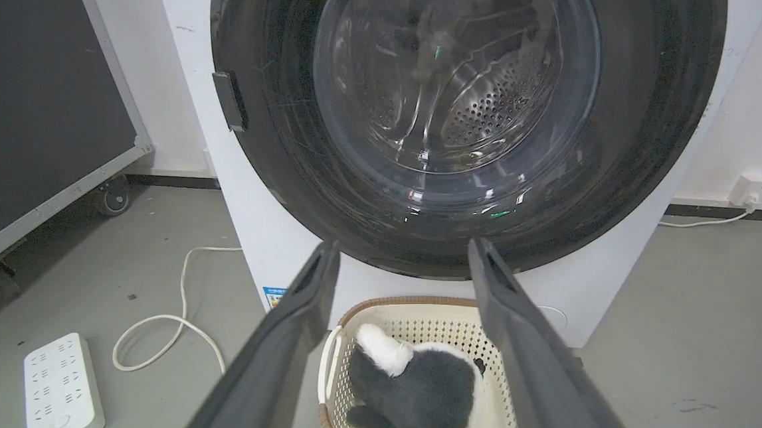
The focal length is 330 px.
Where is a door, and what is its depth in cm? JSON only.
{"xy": [628, 132], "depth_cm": 32.7}
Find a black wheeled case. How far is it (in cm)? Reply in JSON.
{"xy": [56, 99], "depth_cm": 74.3}
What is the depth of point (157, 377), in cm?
58.4
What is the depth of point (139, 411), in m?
0.536
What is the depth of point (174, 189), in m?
1.143
